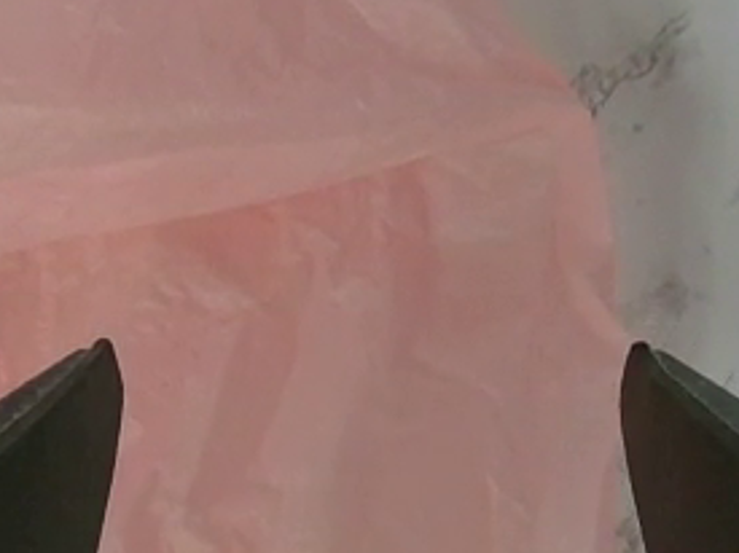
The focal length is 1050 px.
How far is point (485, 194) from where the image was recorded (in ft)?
0.84

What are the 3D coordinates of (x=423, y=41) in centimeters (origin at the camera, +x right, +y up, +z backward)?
(1.2, 5.4, -23.8)

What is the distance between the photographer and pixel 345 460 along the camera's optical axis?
26.2 cm

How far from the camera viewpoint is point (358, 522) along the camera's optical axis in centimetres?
26.1

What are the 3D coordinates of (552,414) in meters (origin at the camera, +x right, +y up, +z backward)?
(0.044, -0.033, -0.256)

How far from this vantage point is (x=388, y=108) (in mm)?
242

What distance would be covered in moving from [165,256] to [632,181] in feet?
0.39

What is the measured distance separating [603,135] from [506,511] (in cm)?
9.5

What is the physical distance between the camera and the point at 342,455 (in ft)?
0.86

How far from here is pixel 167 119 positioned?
0.24 m

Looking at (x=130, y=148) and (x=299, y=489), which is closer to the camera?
(x=130, y=148)

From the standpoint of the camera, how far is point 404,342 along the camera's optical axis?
0.26 m

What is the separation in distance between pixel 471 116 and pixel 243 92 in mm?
53

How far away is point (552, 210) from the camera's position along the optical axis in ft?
0.83

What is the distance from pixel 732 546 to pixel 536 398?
0.494 ft

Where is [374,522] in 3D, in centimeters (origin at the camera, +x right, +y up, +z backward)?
(0.1, -6.0, -26.1)

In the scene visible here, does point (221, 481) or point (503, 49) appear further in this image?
point (221, 481)

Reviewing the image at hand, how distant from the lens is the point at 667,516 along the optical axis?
12.9 centimetres

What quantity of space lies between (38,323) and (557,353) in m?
0.13

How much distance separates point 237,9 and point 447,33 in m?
0.05
